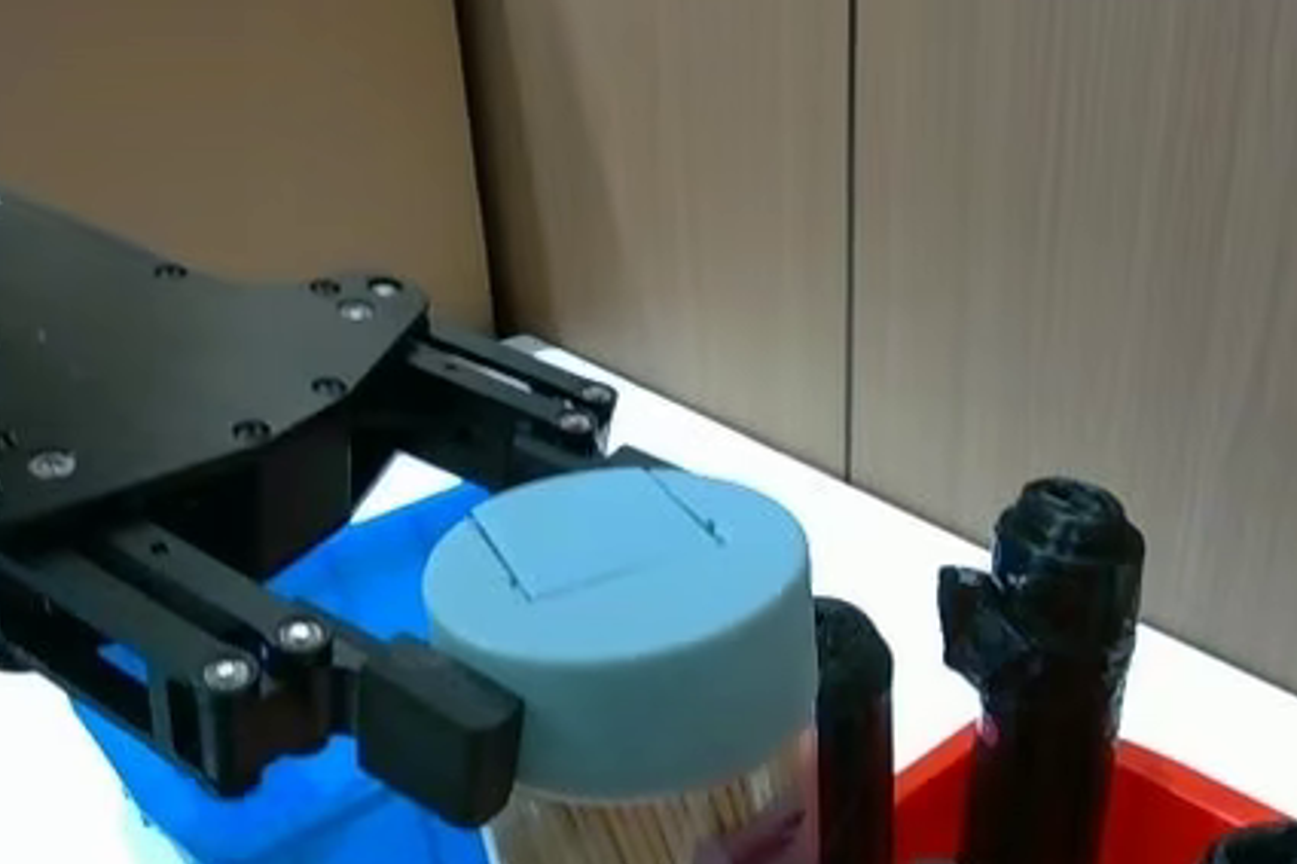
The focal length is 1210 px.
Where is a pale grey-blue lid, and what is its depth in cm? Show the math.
Location: (639, 596)
Opposite edges: (441, 647), (809, 619)
Size in the image = √((809 − 441)² + (647 − 619)²) = 369 px
Physical size ≈ 4.4 cm
Depth = focal length × physical size / size in the image = 1210 × 4.4 / 369 = 14.4 cm
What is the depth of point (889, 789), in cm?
27.7
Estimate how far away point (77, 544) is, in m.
0.148
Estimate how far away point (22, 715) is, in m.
0.552
